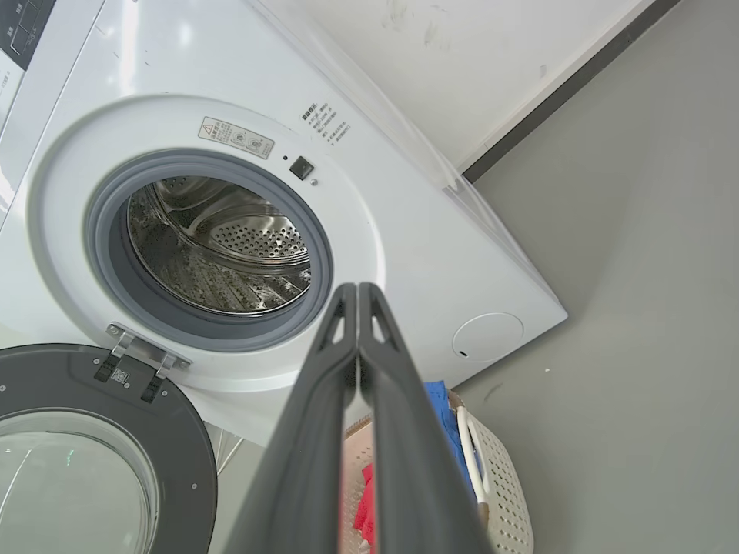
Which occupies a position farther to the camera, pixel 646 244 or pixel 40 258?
pixel 646 244

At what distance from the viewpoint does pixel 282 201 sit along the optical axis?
18.68 inches

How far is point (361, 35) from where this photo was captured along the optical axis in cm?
86.5

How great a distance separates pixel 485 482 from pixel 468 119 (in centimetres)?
85.2

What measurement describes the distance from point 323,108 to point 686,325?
0.533 meters

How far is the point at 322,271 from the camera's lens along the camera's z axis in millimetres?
539

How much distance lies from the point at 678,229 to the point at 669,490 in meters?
0.373

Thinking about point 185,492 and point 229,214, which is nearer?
point 185,492

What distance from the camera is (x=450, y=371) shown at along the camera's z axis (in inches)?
25.90

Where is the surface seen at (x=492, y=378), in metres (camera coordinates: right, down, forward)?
(0.214, 0.178, 0.680)

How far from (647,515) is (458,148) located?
863 millimetres

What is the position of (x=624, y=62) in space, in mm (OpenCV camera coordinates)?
(593, -499, 883)

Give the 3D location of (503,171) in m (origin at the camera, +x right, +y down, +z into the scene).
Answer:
(0.349, -0.277, 1.013)

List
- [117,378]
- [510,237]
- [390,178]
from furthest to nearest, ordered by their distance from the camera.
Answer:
[510,237]
[117,378]
[390,178]

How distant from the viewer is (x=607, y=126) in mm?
814

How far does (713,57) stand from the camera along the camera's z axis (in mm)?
698

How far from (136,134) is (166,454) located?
465 millimetres

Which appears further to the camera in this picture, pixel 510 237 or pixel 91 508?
pixel 510 237

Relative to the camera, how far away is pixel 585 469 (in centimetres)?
49.8

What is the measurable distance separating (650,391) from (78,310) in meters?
0.817

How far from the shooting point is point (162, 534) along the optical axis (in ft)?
1.754

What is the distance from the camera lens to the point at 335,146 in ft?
1.372

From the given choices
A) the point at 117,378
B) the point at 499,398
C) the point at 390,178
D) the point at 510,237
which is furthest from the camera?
the point at 510,237
